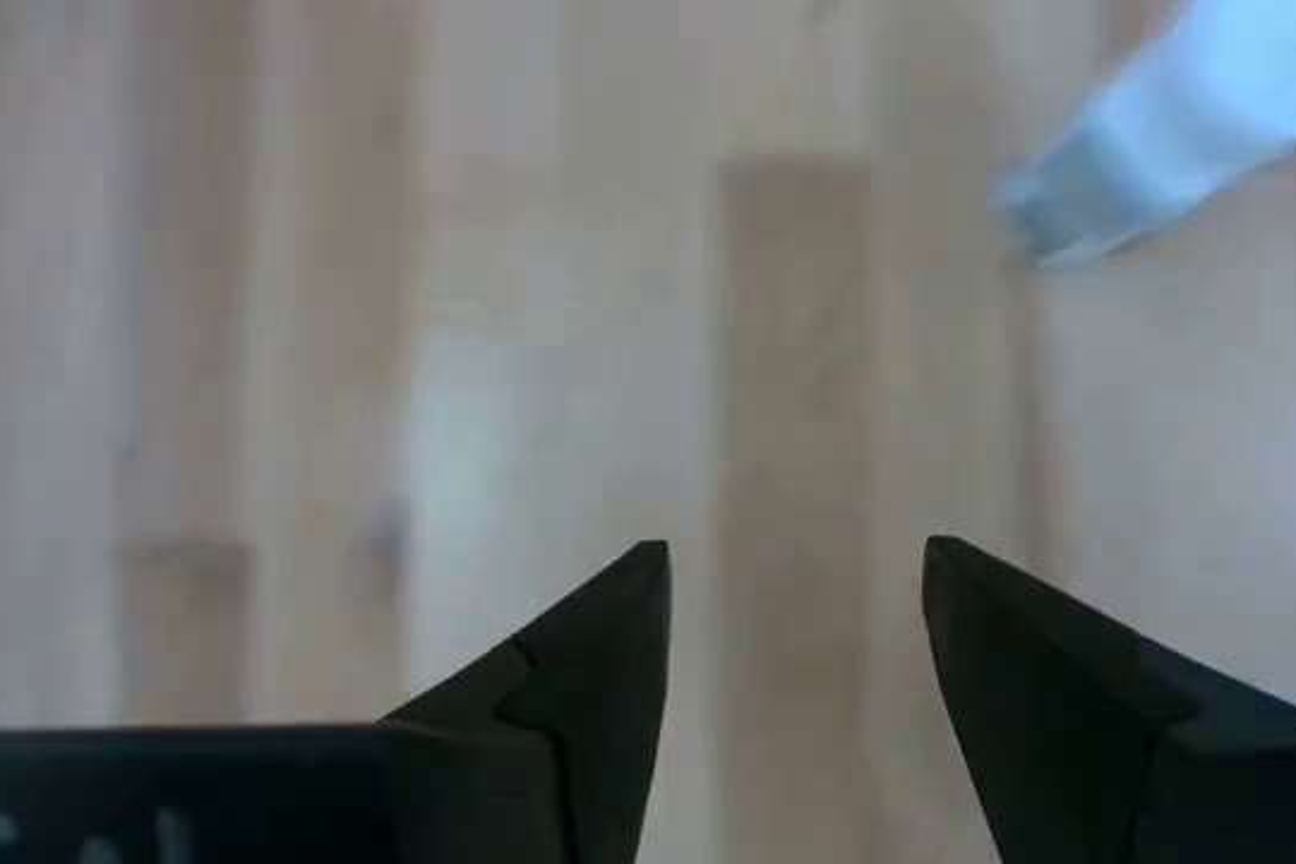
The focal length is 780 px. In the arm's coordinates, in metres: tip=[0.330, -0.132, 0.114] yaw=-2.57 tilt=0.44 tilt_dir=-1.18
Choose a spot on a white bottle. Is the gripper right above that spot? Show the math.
White bottle: at (1258, 73)
Going straight down, the gripper lands at: (728, 539)
Error right in the image: about 0.102 m
Error up in the image: about 0.097 m
Image right, in the arm's axes = (cos(yaw), sin(yaw)) = (cos(-2.57), sin(-2.57)) = (-0.841, -0.541)
Image up, in the arm's axes = (-sin(yaw), cos(yaw)) = (0.541, -0.841)
Move = error right * image right + error up * image up = 0.102 * (-0.841, -0.541) + 0.097 * (0.541, -0.841) = (-0.033, -0.137) m
Goal = tip + move = (0.330, -0.132) + (-0.033, -0.137) = (0.297, -0.269) m
Length of the move = sqrt((-0.033)^2 + (-0.137)^2) = 0.141 m
Lined up (within 0.02 m)? 0.141 >= 0.02, so no
